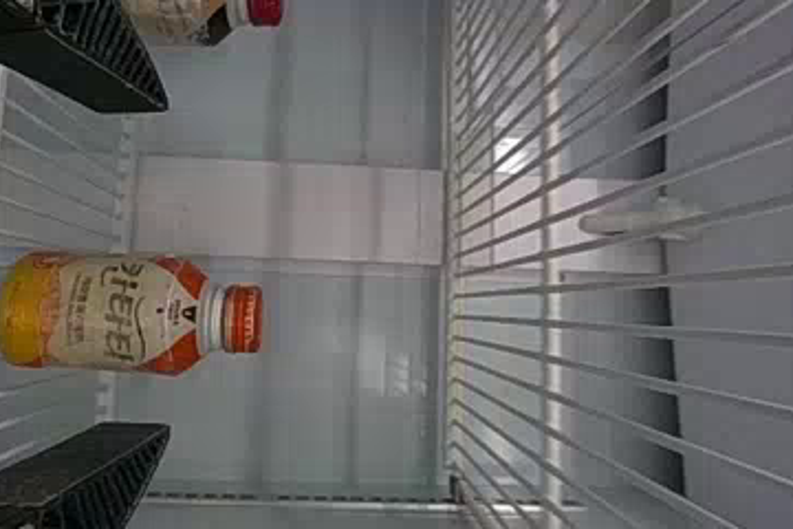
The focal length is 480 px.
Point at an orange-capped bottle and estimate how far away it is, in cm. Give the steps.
Pixel: (120, 314)
Edge pixels: (127, 370), (131, 255)
Size in the image = sqrt((131 - 127)^2 + (370 - 255)^2) = 115 px
Actual size ≈ 5.9 cm
Depth = focal length * actual size / size in the image = 480 * 5.9 / 115 = 24.6 cm
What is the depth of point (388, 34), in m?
0.447
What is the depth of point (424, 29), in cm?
45.0
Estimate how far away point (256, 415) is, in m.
0.408
